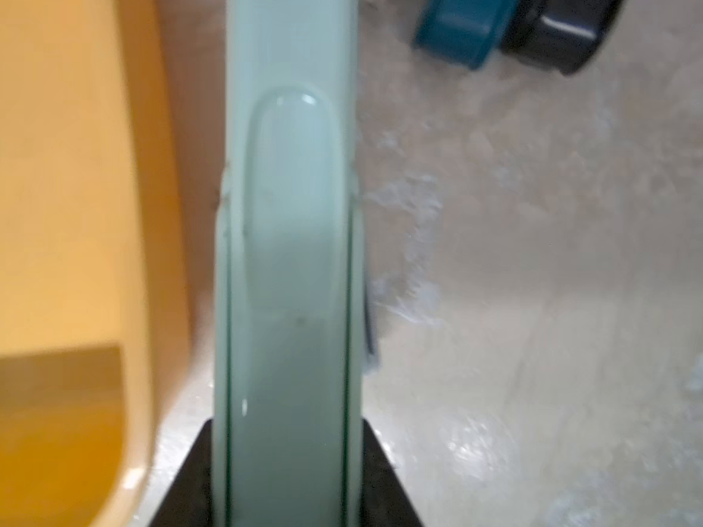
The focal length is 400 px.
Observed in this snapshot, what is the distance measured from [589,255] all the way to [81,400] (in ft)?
0.746

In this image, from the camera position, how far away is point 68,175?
16.5 cm

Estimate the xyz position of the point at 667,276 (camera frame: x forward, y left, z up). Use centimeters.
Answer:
(17.9, -12.0, -0.3)

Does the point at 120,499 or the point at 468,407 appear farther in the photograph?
the point at 468,407

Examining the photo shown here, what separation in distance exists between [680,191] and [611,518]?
4.86 inches

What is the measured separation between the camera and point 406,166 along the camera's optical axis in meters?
0.172

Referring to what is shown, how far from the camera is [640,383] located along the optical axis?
18.3 centimetres

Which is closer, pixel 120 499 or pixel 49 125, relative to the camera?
pixel 120 499

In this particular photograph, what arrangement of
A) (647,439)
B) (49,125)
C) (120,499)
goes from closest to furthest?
(120,499) → (49,125) → (647,439)

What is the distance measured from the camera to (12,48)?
0.158m

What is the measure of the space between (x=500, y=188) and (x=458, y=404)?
3.35 inches

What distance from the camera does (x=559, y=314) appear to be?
7.08 inches

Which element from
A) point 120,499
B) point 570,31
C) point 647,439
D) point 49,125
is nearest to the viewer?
point 120,499

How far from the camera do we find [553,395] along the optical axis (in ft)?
0.600

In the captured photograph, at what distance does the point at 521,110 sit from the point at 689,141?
0.062m

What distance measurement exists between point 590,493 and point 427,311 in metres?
0.092

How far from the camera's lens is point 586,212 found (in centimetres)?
17.6

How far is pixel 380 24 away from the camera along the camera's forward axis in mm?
166

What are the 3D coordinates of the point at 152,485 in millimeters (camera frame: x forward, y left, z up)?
(181, 93, -95)

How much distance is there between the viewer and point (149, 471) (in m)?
0.108

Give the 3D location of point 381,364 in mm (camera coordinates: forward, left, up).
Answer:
(180, -11, -39)

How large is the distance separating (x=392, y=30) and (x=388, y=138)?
0.043 metres
